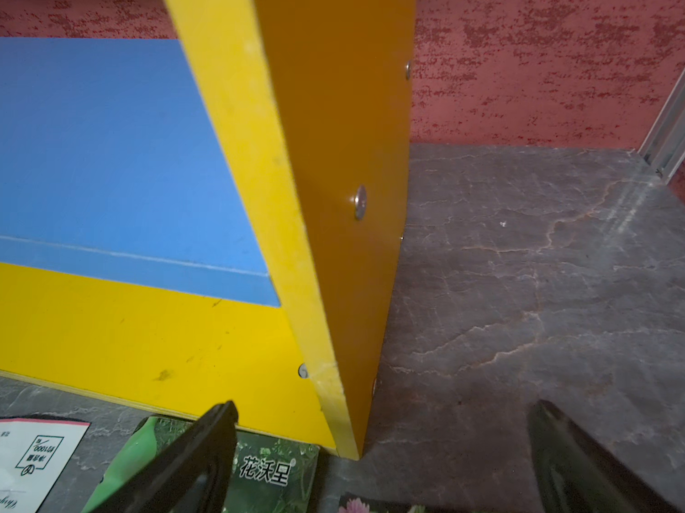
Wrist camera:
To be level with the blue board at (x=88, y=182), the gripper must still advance 3 centimetres.
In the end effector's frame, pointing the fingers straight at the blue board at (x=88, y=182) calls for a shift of 9 centimetres left and 6 centimetres up.
